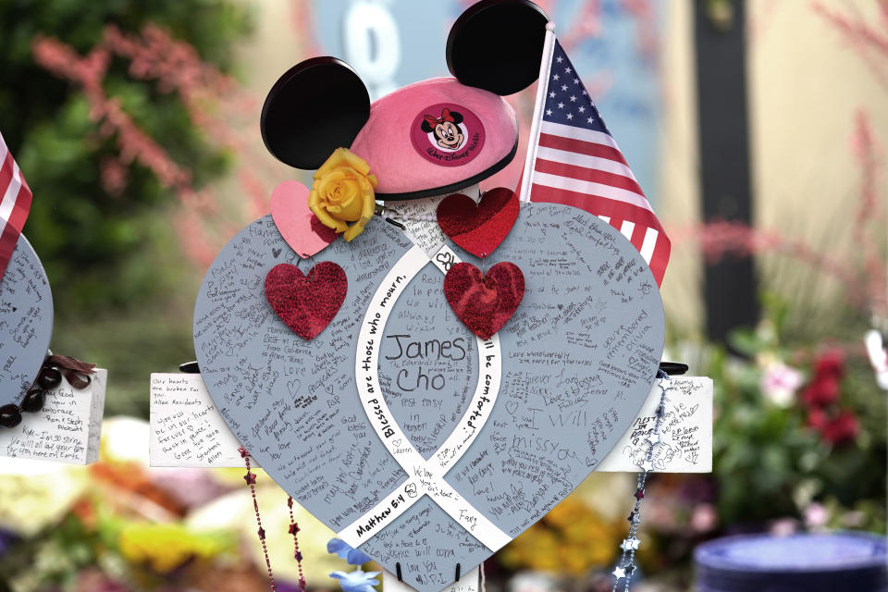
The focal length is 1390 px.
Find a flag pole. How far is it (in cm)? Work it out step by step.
Location: (537, 110)
Edges: (523, 201), (552, 23)
Span in the image = √((552 - 523)² + (201 - 23)²) = 180 px
Actual span ≈ 18.8 cm
Depth = focal length · actual span / span in the image = 1390 · 18.8 / 180 = 145.2 cm
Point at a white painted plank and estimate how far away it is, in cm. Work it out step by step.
Location: (219, 447)
Edges: (154, 428), (709, 433)
Span in the image = √((709 - 154)² + (433 - 428)²) = 555 px
Actual span ≈ 56.5 cm
Depth = focal length · actual span / span in the image = 1390 · 56.5 / 555 = 141.5 cm
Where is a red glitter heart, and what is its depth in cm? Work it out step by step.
Location: (306, 296)
Edges: (265, 297), (345, 293)
Span in the image = √((345 - 265)² + (297 - 293)²) = 80 px
Actual span ≈ 8.0 cm
Depth = focal length · actual span / span in the image = 1390 · 8.0 / 80 = 139.0 cm
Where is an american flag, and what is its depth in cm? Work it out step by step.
Location: (589, 165)
Edges: (541, 80), (659, 283)
Span in the image = √((659 - 541)² + (283 - 80)²) = 235 px
Actual span ≈ 24.9 cm
Depth = focal length · actual span / span in the image = 1390 · 24.9 / 235 = 147.3 cm
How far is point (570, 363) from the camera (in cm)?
140.7
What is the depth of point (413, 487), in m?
1.398
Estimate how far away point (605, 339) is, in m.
1.409
